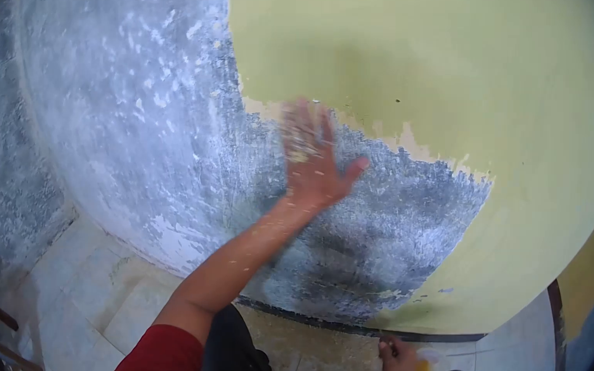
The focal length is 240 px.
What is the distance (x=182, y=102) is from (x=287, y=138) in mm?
204

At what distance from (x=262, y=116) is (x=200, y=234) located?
0.42 m

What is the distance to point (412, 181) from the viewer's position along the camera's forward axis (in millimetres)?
345

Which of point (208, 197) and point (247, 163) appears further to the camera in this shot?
point (208, 197)

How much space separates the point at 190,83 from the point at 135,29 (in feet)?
0.56

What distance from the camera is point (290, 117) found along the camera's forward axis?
32.9 centimetres

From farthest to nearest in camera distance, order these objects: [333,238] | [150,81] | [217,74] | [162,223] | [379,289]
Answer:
[162,223] > [379,289] > [333,238] > [150,81] > [217,74]

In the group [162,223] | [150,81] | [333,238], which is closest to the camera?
[150,81]

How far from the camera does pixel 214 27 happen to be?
0.27 meters

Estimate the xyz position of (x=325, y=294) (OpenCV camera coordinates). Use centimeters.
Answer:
(8.5, 30.9, 62.1)

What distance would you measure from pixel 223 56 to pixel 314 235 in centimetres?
36.9

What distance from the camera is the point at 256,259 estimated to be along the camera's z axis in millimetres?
339

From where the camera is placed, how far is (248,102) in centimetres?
33.9

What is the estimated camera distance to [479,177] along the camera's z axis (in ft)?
0.98

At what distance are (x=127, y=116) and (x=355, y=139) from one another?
48.7 centimetres

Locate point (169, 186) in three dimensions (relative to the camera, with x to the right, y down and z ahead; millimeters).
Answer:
(-312, 5, 525)

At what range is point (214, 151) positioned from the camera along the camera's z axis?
0.42m

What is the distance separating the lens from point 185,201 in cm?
54.1

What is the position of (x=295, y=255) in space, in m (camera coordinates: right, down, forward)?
(-0.003, 0.164, 0.542)

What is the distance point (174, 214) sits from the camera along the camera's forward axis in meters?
0.59

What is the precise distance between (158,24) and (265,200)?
1.262ft

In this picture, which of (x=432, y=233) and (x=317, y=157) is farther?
(x=432, y=233)

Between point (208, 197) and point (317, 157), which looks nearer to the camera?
point (317, 157)
